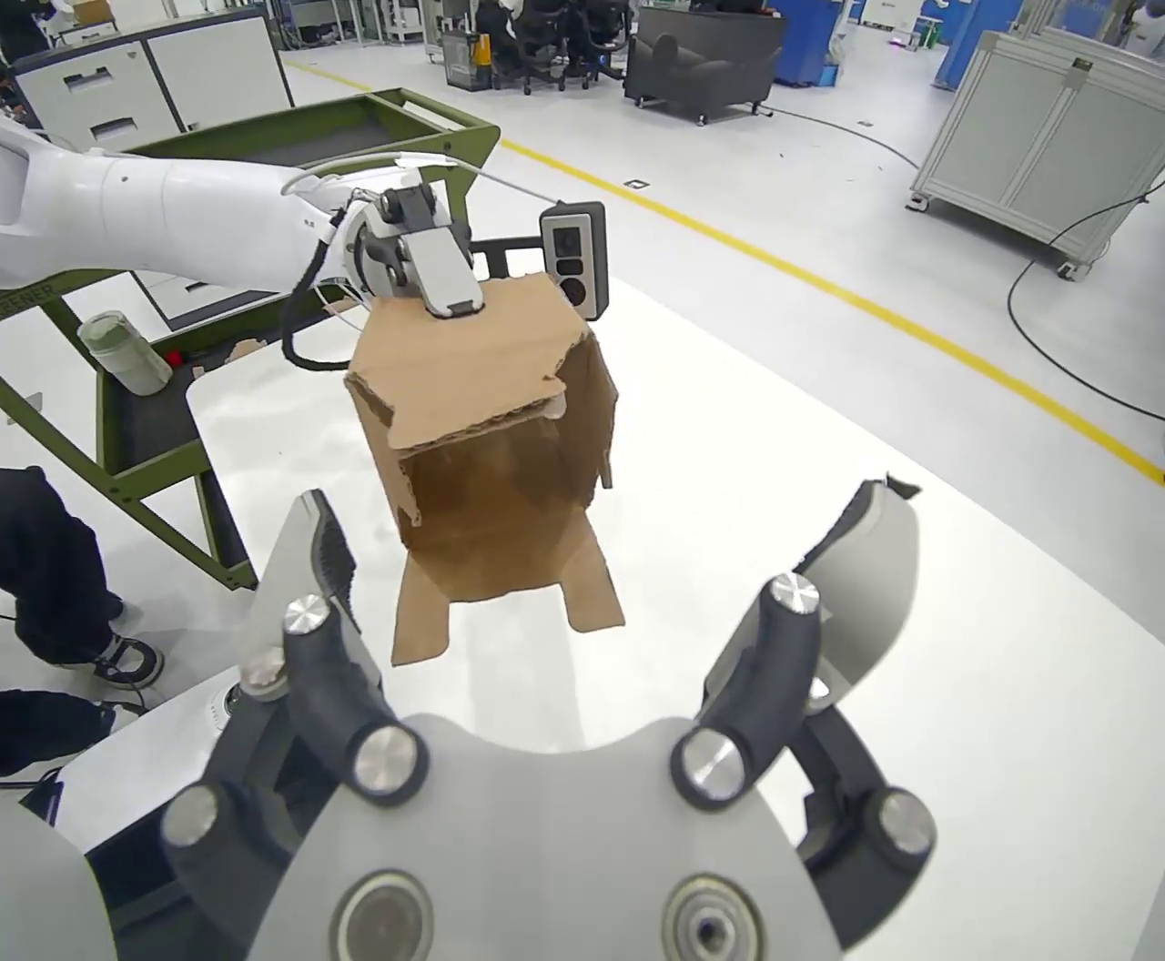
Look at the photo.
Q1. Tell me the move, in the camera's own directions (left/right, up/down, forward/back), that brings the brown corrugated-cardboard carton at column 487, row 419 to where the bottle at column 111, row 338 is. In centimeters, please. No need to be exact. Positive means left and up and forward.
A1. 69, 19, 55

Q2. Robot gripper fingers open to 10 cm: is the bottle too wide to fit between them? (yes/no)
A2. No

